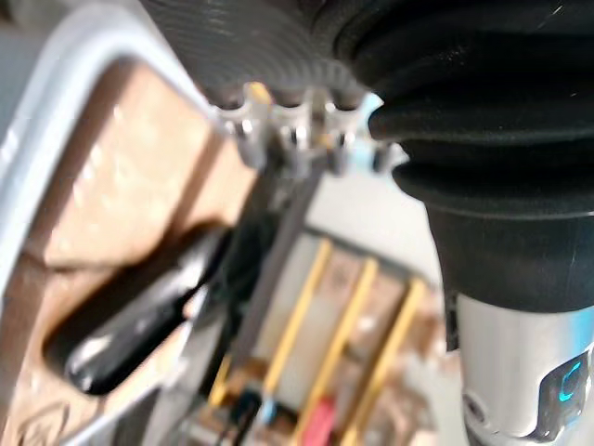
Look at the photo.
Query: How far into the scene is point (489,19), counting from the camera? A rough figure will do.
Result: 43 mm.
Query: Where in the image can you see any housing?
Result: (139,325)
